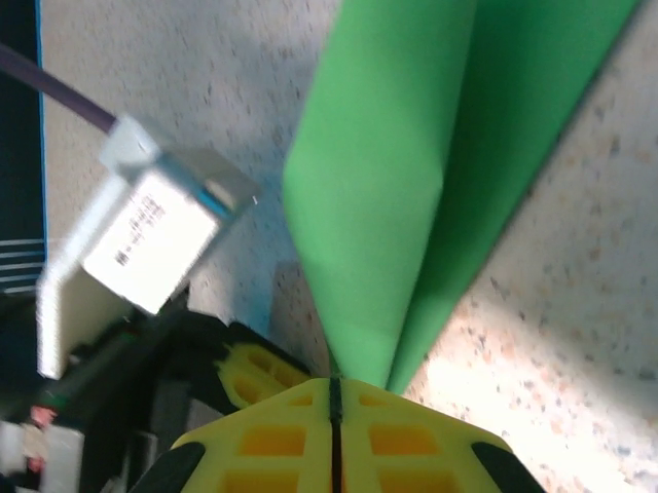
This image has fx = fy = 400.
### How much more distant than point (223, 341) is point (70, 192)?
Around 276 millimeters, I think.

